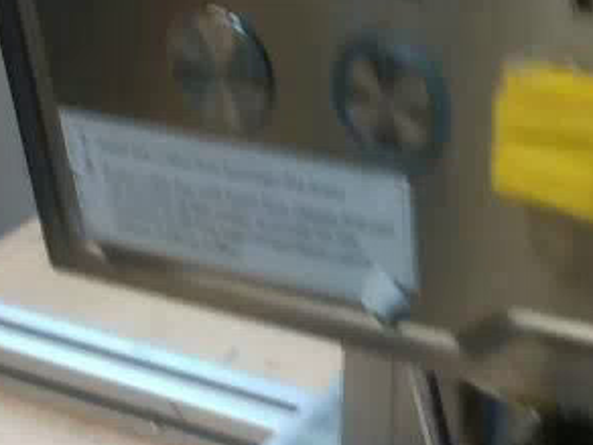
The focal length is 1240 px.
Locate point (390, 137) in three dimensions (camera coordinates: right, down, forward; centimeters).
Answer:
(1.5, -1.3, 19.6)

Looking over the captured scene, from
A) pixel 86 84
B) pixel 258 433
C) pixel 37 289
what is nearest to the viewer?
pixel 86 84

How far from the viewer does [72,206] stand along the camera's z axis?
9.50 inches

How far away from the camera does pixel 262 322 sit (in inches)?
8.99

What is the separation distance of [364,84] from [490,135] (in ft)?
0.07

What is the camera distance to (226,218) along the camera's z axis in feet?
0.72

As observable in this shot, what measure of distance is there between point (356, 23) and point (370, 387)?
0.20 m

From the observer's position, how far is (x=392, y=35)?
0.19 m

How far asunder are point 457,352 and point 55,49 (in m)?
0.09

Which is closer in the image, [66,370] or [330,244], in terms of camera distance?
[330,244]

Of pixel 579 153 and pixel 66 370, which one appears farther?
pixel 66 370

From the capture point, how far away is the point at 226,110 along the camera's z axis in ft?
0.69

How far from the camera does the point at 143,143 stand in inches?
8.81

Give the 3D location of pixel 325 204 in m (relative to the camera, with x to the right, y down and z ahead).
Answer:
(0.005, -0.003, 0.208)

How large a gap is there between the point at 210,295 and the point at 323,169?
41mm

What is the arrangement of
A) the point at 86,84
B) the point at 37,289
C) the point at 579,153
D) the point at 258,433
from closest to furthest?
the point at 579,153, the point at 86,84, the point at 258,433, the point at 37,289

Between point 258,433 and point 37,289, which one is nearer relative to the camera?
point 258,433

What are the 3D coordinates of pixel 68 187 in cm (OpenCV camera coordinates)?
(-4.3, -0.6, 24.0)

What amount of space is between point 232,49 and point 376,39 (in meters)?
0.03

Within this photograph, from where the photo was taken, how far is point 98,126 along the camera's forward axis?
8.97 inches

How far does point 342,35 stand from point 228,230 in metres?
0.05

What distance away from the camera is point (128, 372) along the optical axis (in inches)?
22.54

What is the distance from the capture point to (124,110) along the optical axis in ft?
0.73
